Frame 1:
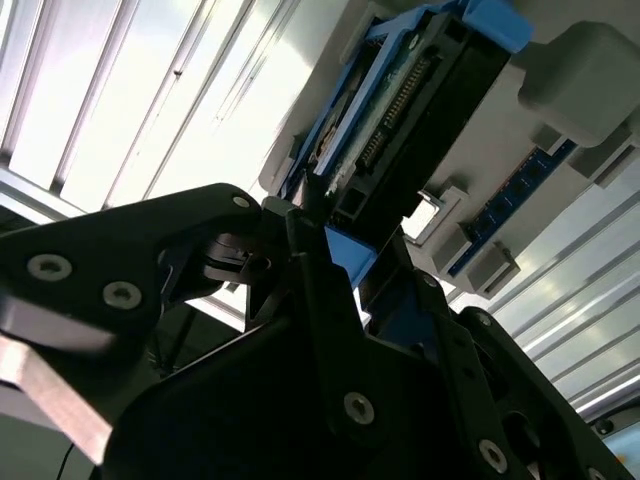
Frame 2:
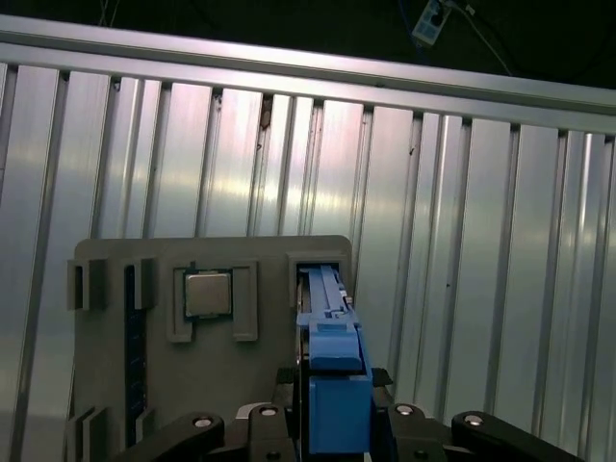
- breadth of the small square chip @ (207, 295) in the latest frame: 1.3 inches
